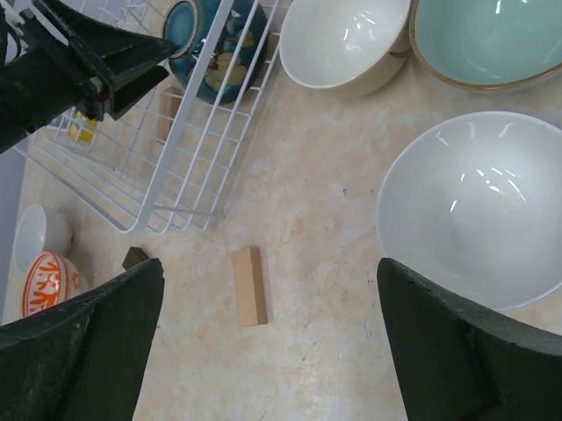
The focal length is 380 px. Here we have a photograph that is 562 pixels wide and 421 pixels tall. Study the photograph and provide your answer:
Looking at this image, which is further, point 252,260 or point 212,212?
point 212,212

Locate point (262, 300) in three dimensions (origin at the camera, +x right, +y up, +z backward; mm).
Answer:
(-17, -87, -367)

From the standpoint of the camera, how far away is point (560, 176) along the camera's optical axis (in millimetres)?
221

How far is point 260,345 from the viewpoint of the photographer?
365mm

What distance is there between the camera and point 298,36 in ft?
1.126

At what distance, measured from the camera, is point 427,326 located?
100 millimetres

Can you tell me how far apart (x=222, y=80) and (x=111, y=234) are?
12.03 inches

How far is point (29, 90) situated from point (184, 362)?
30.7 centimetres

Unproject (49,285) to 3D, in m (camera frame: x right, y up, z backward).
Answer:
(-0.348, -0.113, -0.565)

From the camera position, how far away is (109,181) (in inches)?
22.92

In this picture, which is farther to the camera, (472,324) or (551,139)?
(551,139)

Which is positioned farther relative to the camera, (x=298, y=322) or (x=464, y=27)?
(x=298, y=322)

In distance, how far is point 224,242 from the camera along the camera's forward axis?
16.47 inches

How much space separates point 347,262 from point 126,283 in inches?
9.54

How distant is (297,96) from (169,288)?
0.880 feet

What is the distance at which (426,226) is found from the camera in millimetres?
277

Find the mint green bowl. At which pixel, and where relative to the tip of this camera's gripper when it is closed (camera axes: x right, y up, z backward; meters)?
(514, 35), offset (0.169, 0.145, -0.117)

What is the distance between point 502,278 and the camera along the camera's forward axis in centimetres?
25.7
